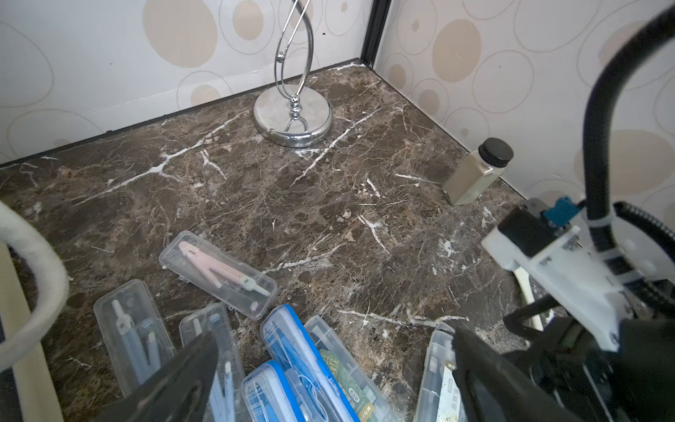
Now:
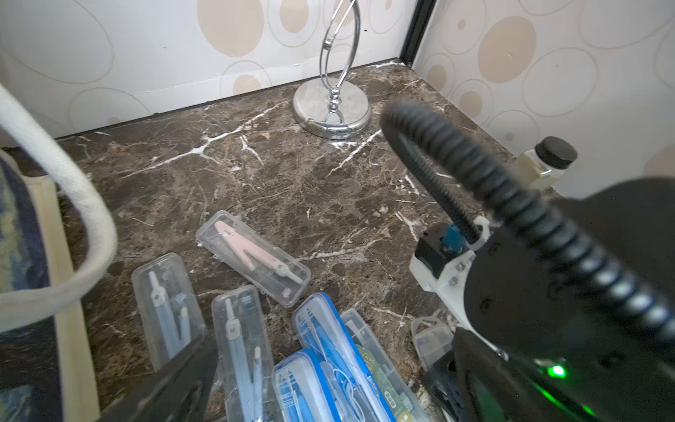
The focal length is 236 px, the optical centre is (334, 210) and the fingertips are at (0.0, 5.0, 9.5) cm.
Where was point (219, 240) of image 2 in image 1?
[183, 261]
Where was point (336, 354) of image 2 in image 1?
[300, 361]
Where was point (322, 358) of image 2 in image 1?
[288, 366]
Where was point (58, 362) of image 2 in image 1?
[20, 408]
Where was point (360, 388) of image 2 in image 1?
[322, 390]
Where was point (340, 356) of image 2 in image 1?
[303, 363]
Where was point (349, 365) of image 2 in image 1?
[312, 371]
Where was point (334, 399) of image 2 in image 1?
[299, 403]
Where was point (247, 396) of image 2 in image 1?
[219, 409]
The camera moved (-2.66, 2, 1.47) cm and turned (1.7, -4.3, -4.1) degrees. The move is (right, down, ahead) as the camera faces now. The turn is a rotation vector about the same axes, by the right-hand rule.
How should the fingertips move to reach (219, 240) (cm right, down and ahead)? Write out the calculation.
Same point in image 1: (183, 261)
Lens distortion: small
Corrected for the turn = (183, 261) rotated by (-1.7, 4.3, 4.1) degrees = (203, 256)
Disparity in x = 203 − 219 = -16 px
Pixels from centre = 203 − 334 = -131 px
Depth = (focal length × move right − pixels from centre × move ahead) / disparity = (236 × (-2.66) − (-131) × 1.47) / (-16) = (-627.76 − (-192.57)) / (-16) = -435.19 / (-16) = 27.2 cm
Right of the camera ≈ -13.3 cm
Down from the camera ≈ 3.2 cm
Offset = (right, down, depth) − fingertips = (-13.3, 3.2, 27.2) − (0.0, 5.0, 9.5) = (-13.3, -1.8, 17.7) cm
If I closed now, would that point be between the fingertips? no
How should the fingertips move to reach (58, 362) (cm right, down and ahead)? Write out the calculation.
Same point in image 1: (20, 408)
Lens distortion: small, but non-square pixels can throw off triangulation
Depth ≈ 16.3 cm
Right of the camera ≈ -19.2 cm
Down from the camera ≈ 9.9 cm
Offset = (right, down, depth) − fingertips = (-19.2, 9.9, 16.3) − (0.0, 5.0, 9.5) = (-19.2, 4.9, 6.8) cm
If I closed now, would that point be between the fingertips? no
